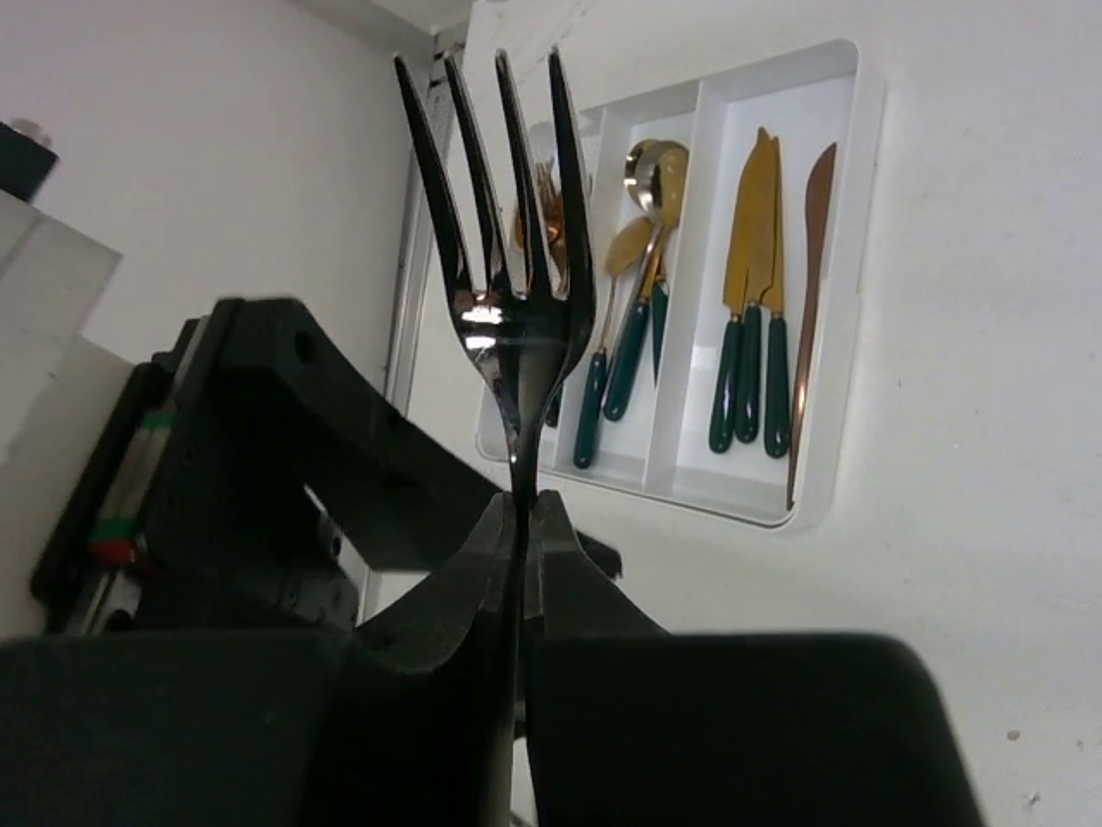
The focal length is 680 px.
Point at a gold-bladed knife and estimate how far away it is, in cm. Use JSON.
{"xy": [755, 211], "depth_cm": 41.8}
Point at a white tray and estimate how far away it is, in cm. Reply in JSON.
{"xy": [817, 95], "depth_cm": 40.0}
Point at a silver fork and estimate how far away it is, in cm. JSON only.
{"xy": [526, 340], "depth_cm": 13.0}
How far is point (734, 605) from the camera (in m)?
0.411
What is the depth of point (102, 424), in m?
0.127
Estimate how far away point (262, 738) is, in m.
0.030
